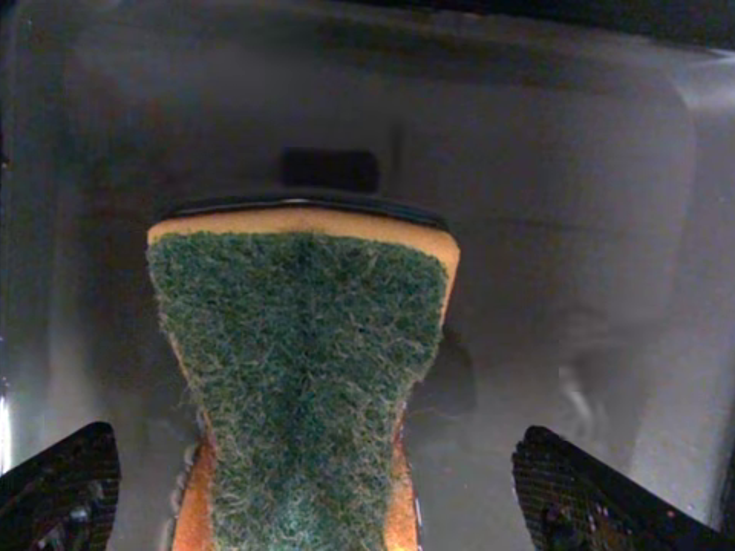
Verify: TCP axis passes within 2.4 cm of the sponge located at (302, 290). no
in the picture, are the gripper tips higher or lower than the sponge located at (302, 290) lower
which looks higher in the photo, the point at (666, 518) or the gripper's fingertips the gripper's fingertips
